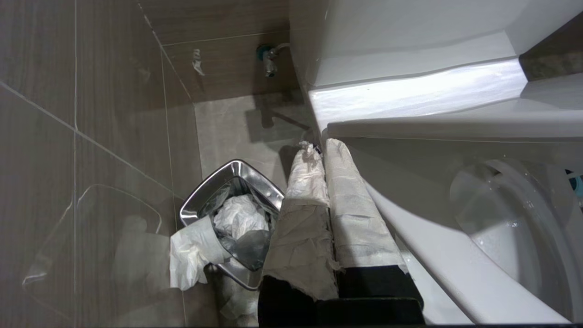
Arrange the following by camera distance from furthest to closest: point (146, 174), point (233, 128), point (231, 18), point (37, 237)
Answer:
point (233, 128)
point (231, 18)
point (146, 174)
point (37, 237)

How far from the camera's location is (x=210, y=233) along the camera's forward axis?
20.46 inches

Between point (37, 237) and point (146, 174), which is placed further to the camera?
point (146, 174)

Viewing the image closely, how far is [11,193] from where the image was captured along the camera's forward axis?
8.06 inches

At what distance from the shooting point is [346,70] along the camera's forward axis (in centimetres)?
45.6

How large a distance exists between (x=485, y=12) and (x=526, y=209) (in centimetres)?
34.8

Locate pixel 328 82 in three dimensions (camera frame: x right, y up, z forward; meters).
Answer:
(0.059, 0.131, 0.481)

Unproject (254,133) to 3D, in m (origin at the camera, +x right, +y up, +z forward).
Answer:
(-0.117, 0.095, 0.947)

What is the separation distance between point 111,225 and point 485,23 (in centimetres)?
54.1

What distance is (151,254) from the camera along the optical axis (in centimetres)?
43.2

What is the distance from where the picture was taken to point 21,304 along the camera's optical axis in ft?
0.649

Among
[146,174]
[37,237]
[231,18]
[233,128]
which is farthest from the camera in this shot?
[233,128]

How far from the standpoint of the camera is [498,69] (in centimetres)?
52.9

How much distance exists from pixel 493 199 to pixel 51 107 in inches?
26.29

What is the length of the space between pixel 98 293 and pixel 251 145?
2.225 feet

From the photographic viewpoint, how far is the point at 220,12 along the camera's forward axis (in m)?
0.646

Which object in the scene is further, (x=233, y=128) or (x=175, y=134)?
(x=233, y=128)

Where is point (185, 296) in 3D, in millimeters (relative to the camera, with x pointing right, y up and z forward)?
(-197, -246, 552)

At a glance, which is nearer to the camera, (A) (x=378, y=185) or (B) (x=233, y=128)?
(A) (x=378, y=185)

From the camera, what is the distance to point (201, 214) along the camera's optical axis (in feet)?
1.907

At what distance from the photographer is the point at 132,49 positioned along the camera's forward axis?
502 millimetres

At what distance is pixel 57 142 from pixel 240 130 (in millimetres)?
689

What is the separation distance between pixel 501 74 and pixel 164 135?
63.9 centimetres
